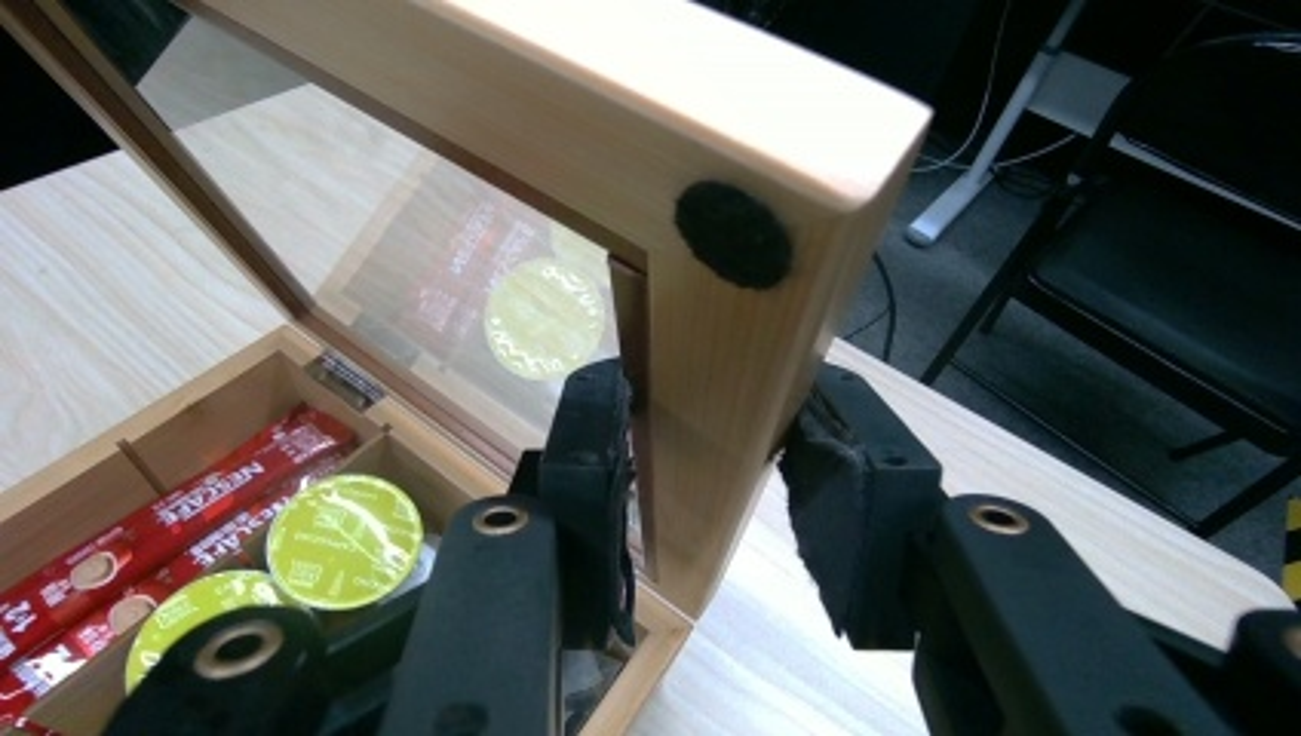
Teleop here, how wide is the round black bumper at (734, 234) so I can set the jaws? Report lengths in millimeters. Leave out the unit.
12

Give me the range from the camera to the round black bumper at (734, 234). Report lengths in millimeters. Leave out the unit.
62

